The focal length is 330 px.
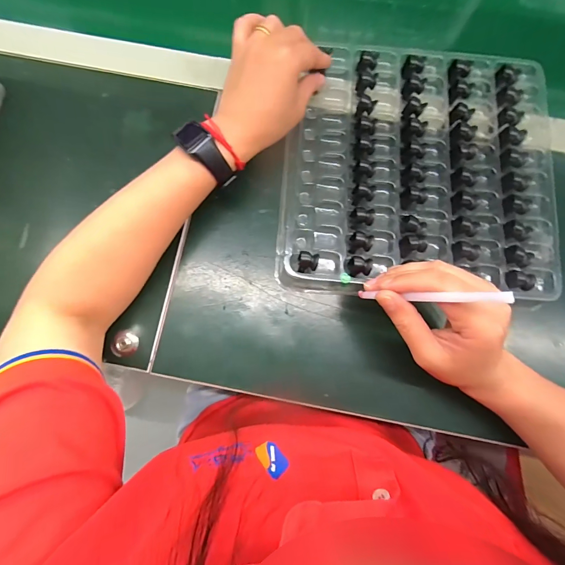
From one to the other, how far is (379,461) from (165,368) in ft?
0.645

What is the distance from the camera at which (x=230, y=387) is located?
1.017ft

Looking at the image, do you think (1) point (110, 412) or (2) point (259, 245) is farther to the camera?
(2) point (259, 245)

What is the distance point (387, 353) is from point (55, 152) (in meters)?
0.457

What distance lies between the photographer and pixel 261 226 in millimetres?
332

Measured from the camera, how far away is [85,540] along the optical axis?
0.152 metres

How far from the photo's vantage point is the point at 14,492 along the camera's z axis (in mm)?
155

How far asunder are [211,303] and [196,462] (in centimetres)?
13.5

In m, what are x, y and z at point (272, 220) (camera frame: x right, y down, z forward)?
(-0.011, -0.063, 0.332)

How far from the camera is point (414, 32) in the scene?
0.527m

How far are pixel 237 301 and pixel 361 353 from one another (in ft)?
0.418

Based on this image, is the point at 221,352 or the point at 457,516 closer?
the point at 457,516

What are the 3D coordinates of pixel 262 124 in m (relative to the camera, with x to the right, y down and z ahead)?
(-0.018, -0.137, 0.280)

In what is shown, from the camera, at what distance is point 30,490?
16.0cm

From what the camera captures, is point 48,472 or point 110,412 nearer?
point 48,472

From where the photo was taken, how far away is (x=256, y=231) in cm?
33.1

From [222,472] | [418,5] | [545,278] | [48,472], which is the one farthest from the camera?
[418,5]

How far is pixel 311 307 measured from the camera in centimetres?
32.0

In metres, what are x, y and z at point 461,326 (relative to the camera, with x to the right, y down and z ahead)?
(0.118, 0.028, 0.222)

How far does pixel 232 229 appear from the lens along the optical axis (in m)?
0.332

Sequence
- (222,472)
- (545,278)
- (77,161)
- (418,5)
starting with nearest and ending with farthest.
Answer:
(222,472)
(545,278)
(77,161)
(418,5)

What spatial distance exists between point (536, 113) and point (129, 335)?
1.528ft
